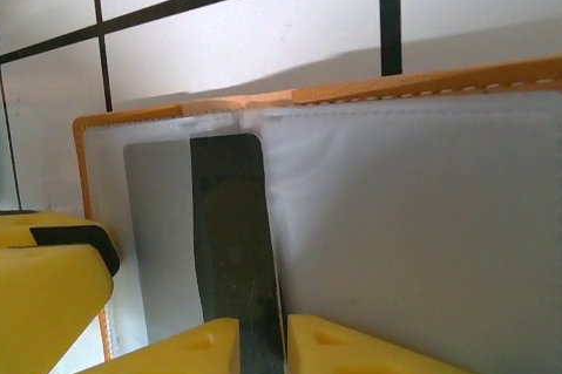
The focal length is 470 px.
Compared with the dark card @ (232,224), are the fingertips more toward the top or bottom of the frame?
bottom
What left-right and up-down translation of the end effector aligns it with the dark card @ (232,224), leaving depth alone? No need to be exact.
1 cm to the left; 2 cm up
